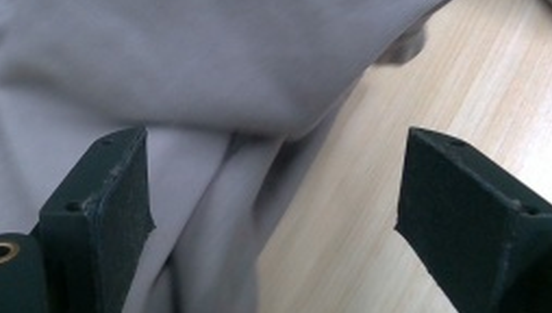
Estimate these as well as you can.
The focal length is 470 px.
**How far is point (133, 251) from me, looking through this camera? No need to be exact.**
Around 3 inches.

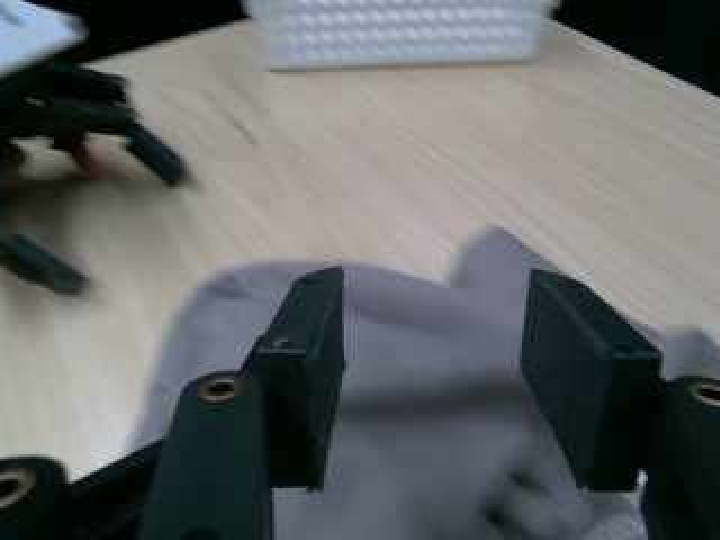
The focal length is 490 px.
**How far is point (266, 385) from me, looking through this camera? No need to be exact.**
Around 3 inches.

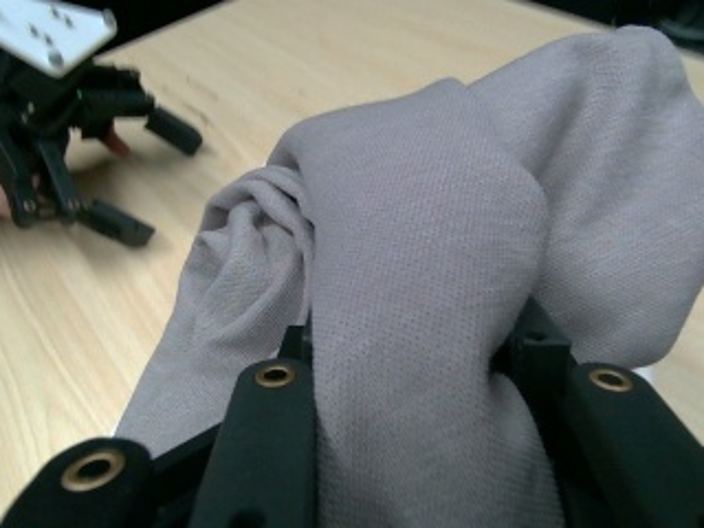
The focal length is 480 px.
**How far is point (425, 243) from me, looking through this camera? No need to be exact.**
Around 3 inches.

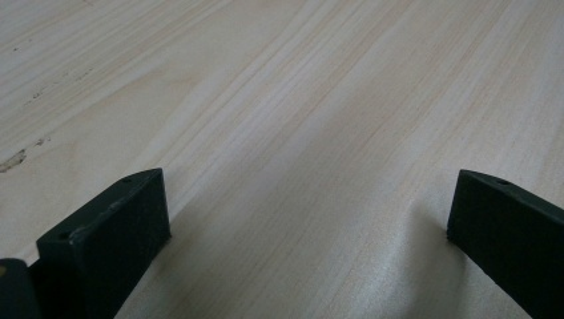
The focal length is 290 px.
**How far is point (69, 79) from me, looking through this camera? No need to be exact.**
Around 5 inches.

